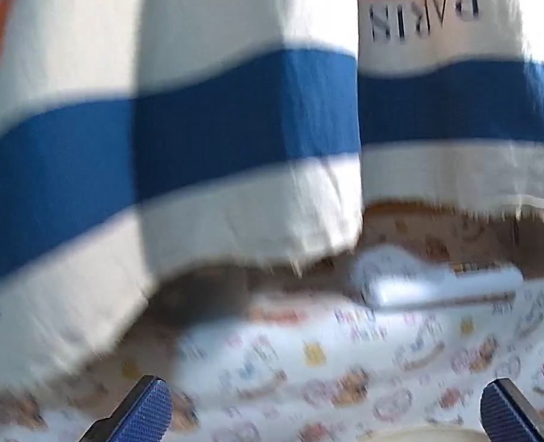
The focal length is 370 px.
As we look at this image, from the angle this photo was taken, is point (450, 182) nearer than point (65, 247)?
No

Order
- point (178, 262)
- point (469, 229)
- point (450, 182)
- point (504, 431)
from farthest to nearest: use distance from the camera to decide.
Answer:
1. point (469, 229)
2. point (450, 182)
3. point (178, 262)
4. point (504, 431)

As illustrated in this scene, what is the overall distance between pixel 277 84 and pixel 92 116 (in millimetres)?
92

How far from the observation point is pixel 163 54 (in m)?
0.195

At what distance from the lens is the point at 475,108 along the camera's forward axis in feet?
0.740

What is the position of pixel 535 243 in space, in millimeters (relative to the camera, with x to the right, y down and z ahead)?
(275, 15, 317)

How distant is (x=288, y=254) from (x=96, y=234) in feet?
0.311

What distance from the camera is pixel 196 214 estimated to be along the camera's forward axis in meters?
0.211

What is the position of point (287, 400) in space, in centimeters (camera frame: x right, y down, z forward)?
(0.9, 13.0, 24.6)

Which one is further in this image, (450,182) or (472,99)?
(450,182)

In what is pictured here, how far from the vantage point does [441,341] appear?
262 mm

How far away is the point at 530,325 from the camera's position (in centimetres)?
28.2

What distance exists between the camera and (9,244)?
13.3 centimetres

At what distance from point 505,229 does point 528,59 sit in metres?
0.228

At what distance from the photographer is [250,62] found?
0.180m

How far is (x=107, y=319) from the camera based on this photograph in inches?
6.19

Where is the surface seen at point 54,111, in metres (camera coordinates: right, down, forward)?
(-0.098, -0.051, 0.139)

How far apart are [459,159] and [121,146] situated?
226 millimetres

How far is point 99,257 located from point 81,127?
0.201 ft

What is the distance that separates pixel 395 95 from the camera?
29.3 cm

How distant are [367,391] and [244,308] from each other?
119 mm

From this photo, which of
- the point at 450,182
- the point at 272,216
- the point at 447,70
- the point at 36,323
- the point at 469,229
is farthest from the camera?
the point at 469,229

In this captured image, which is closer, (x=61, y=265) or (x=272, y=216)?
(x=61, y=265)
